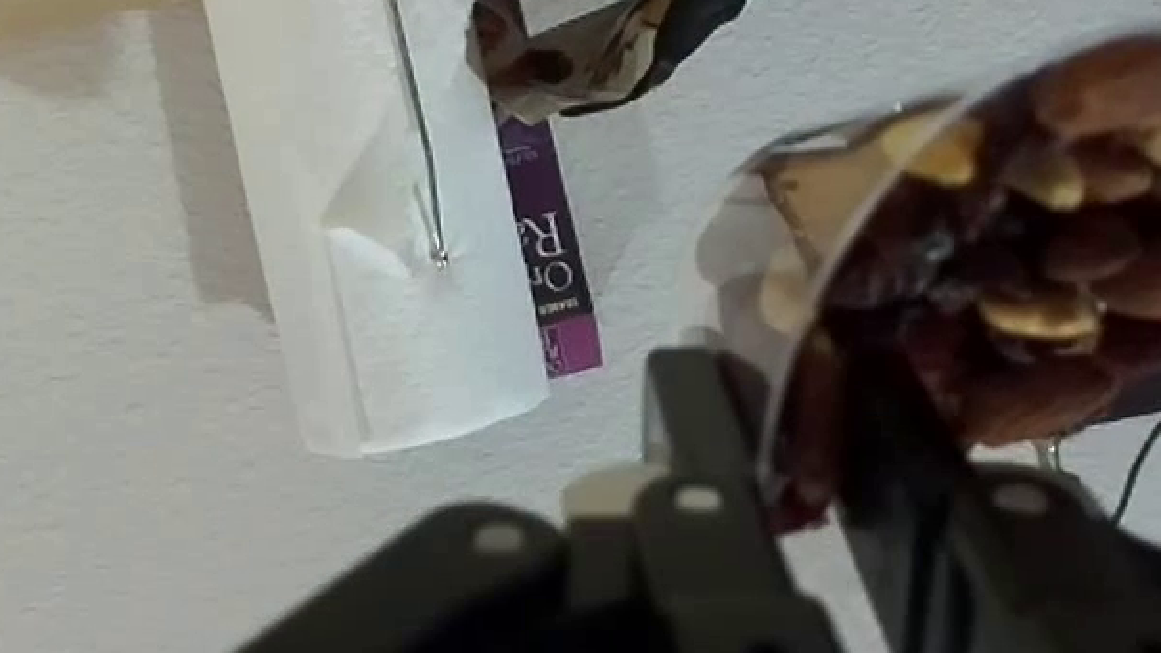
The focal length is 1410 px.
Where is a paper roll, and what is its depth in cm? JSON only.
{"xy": [410, 339], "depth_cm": 74.9}
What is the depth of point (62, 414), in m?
0.982
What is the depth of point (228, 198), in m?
0.992
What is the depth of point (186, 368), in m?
0.988
